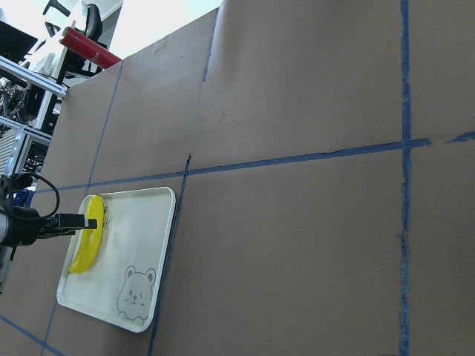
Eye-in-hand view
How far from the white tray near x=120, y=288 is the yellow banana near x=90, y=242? approx. 149 mm
